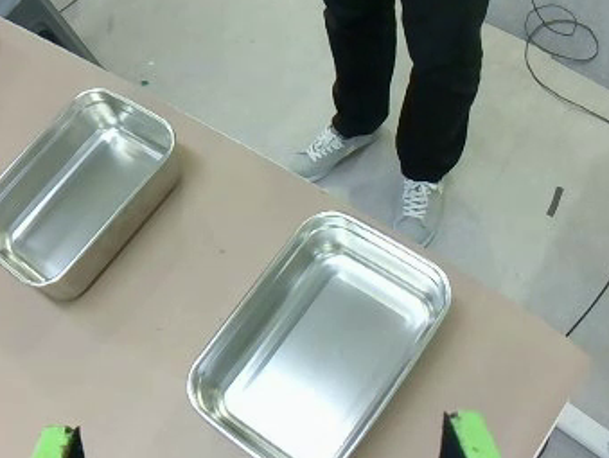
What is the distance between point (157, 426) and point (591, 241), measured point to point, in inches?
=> Best guess: 51.3 inches.
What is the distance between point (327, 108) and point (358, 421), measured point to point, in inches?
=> Best guess: 53.6 inches.
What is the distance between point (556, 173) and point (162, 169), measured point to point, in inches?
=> Best guess: 51.1 inches.
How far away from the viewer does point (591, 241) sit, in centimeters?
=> Approximately 148.9 centimeters.
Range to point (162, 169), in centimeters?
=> Approximately 53.6 centimeters.
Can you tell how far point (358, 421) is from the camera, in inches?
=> About 18.7 inches from the camera.
